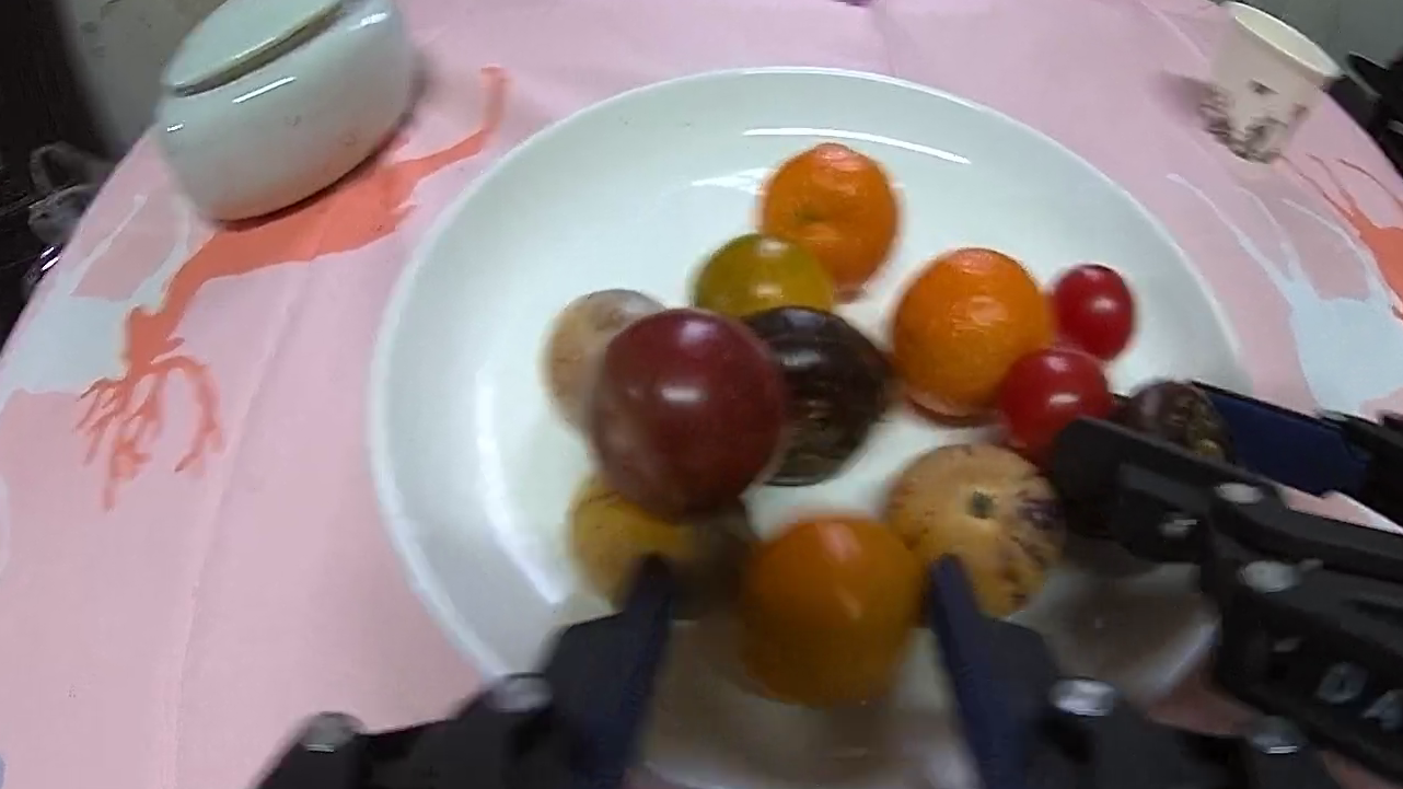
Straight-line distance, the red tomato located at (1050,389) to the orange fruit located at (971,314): 28 mm.
